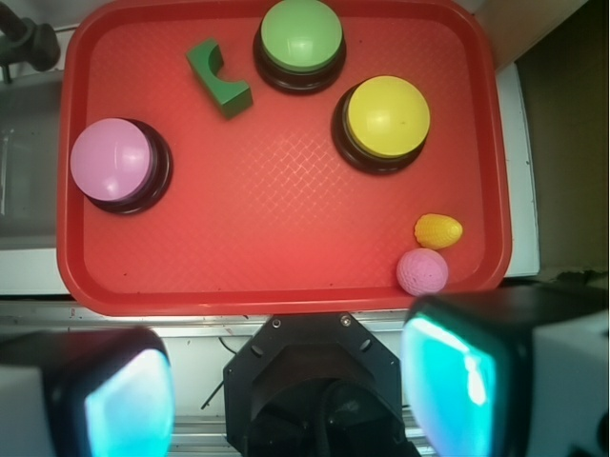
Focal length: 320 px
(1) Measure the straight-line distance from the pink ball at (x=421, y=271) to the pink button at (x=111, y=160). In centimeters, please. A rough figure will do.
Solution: about 27 centimeters
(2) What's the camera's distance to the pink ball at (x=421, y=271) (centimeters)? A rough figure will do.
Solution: about 25 centimeters
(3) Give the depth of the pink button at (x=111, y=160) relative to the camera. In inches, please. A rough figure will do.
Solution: about 10 inches
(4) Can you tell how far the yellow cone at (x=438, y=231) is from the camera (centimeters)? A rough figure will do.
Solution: about 26 centimeters
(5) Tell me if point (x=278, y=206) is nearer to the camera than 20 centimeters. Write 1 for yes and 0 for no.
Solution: 0
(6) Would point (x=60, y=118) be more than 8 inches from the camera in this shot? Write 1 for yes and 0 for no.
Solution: 1
